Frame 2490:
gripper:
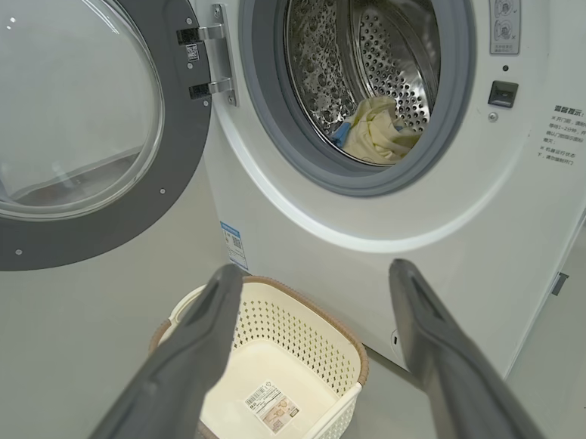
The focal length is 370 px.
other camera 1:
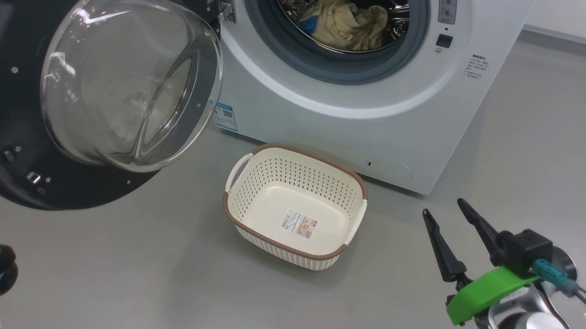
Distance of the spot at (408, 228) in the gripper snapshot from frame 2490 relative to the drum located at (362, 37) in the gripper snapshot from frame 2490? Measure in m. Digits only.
0.42
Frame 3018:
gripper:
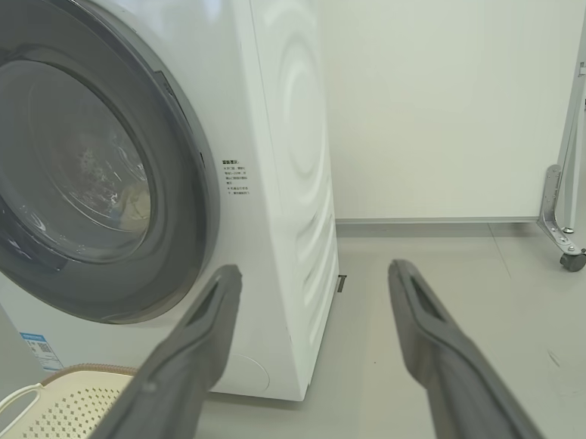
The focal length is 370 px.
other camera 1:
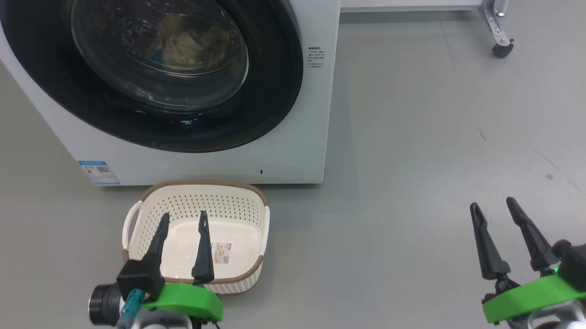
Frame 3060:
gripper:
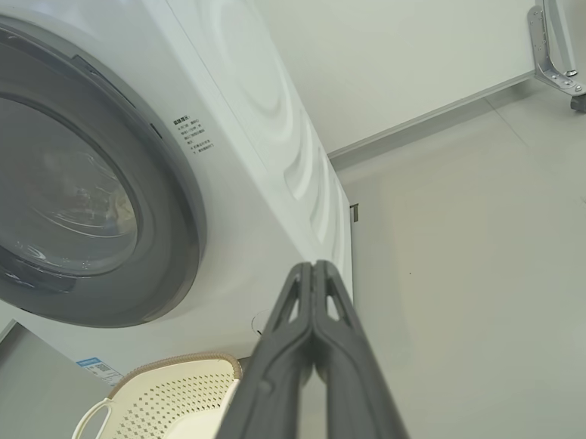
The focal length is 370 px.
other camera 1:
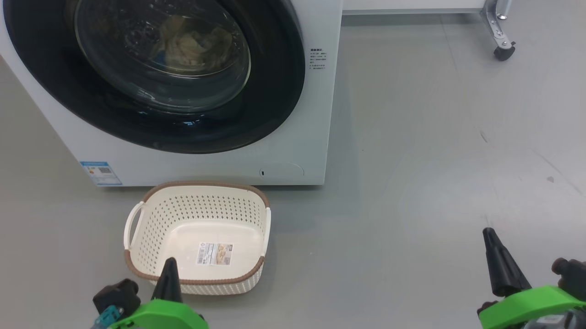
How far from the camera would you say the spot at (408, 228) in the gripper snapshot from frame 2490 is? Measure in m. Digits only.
0.48
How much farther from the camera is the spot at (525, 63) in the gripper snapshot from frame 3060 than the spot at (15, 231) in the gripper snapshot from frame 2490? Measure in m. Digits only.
0.51
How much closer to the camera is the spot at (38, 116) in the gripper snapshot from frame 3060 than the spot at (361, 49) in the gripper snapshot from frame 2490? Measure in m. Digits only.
0.21
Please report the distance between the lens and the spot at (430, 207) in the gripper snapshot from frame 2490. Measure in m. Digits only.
0.44
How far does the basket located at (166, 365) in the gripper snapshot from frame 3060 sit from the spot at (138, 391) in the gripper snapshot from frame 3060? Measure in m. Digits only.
0.08
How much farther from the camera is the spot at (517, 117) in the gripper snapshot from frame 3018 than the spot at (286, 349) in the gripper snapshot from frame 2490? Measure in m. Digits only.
0.31
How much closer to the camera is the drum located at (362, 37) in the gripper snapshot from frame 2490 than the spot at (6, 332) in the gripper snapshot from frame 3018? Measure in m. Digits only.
0.34
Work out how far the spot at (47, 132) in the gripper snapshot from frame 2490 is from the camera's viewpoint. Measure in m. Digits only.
0.46
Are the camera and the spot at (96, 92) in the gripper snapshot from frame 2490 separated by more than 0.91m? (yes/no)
no
